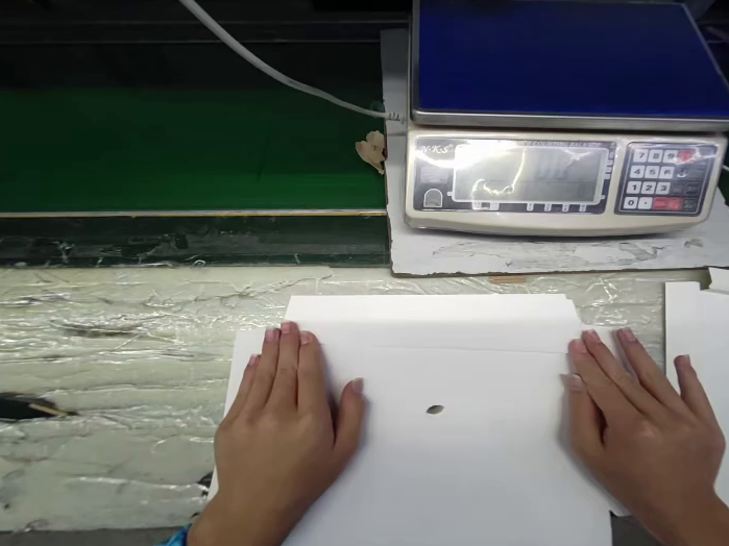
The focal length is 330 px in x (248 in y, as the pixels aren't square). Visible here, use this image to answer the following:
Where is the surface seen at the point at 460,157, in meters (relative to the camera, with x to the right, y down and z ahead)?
(0.090, -0.141, 0.293)

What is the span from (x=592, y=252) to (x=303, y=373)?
13.17 inches

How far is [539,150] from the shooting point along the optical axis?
11.17 inches

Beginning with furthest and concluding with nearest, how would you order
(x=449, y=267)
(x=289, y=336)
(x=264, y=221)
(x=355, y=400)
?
(x=264, y=221), (x=449, y=267), (x=289, y=336), (x=355, y=400)

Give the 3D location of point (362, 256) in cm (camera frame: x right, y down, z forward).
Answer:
(-0.1, -2.5, 37.1)

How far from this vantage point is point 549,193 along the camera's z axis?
0.292m

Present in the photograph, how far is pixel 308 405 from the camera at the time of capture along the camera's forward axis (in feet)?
0.817

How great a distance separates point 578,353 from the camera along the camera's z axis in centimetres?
26.5

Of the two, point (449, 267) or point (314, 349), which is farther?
point (449, 267)

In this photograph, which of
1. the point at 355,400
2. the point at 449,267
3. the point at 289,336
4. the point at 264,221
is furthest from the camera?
the point at 264,221

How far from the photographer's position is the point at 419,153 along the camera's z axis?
29.5 centimetres

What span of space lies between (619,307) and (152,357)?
49.2cm

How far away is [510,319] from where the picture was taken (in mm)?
289

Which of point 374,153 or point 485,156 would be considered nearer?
point 485,156

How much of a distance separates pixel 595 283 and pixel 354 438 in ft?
1.022

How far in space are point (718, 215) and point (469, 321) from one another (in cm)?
35.1

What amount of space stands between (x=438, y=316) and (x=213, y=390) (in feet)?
0.791

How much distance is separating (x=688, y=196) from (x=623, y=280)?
0.400 feet

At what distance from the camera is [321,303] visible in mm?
312

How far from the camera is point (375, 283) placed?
1.158 ft

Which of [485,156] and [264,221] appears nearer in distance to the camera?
[485,156]

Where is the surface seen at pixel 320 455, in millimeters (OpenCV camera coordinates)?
(-30, 168, 232)

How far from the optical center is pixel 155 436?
330mm
